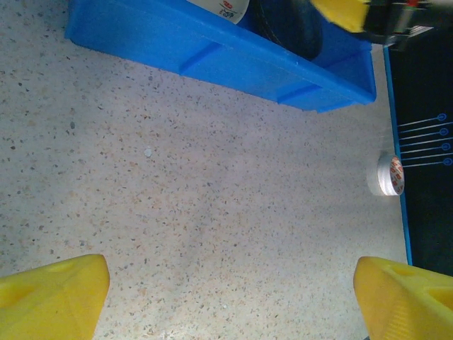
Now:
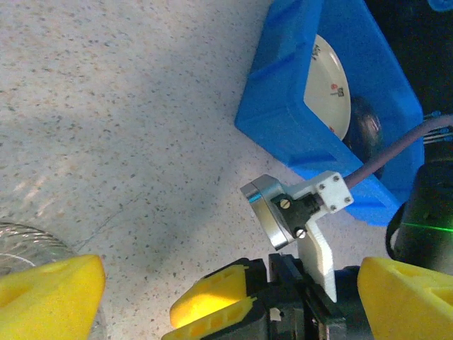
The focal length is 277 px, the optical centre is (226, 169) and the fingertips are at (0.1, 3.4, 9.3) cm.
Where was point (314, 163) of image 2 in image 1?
[205, 60]
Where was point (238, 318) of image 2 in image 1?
out of view
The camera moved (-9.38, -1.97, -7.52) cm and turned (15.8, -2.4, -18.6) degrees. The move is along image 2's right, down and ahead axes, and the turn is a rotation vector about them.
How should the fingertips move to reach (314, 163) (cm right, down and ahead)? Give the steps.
Match in image 1: (205, 60)
Lens distortion: small
With the camera's turn undone = (205, 60) rotated by (-15.8, 2.4, 18.6) degrees = (239, 141)
Disparity in x = 239 - 314 = -75 px
Pixels from centre = 239 - 226 = 13 px
Depth = (focal length × move right - pixels from centre × move ahead) / disparity = (277 × (-9.38) - 13 × (-7.52)) / (-75) = (-2598.26 - (-97.76)) / (-75) = -2500.5 / (-75) = 33.3 cm
Right of the camera = (x - centre x) × depth / focal length = (314 - 226) × 33.3 / 277 = 10.6 cm
Down from the camera = (y - centre y) × depth / focal length = (163 - 169) × 33.3 / 277 = -0.7 cm
From the fingertips = (right, down, depth) - fingertips = (10.6, -0.7, 33.3) - (0.1, 3.4, 9.3) = (10.5, -4.1, 24.0) cm
Is that point where the fingertips would close? no
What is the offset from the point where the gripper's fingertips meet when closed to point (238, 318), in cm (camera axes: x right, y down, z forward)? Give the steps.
Match in image 1: out of view, so can't triangulate
Depth ≈ 14.9 cm
Right of the camera = (x - centre x) × depth / focal length = (238 - 226) × 14.9 / 277 = 0.6 cm
Down from the camera = (y - centre y) × depth / focal length = (318 - 169) × 14.9 / 277 = 8.0 cm
From the fingertips = (right, down, depth) - fingertips = (0.6, 8.0, 14.9) - (0.1, 3.4, 9.3) = (0.5, 4.6, 5.6) cm
Is that point where the fingertips would close? no
